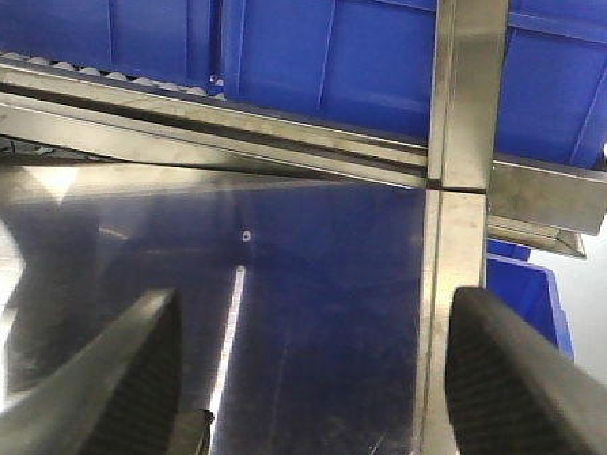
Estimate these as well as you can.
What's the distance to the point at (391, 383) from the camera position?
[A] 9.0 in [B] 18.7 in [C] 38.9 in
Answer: B
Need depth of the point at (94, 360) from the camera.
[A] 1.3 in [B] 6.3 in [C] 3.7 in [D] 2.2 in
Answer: C
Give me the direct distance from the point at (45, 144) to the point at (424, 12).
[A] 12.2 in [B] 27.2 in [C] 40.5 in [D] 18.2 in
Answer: D
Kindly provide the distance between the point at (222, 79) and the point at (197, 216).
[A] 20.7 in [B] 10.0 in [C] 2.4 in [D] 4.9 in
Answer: B
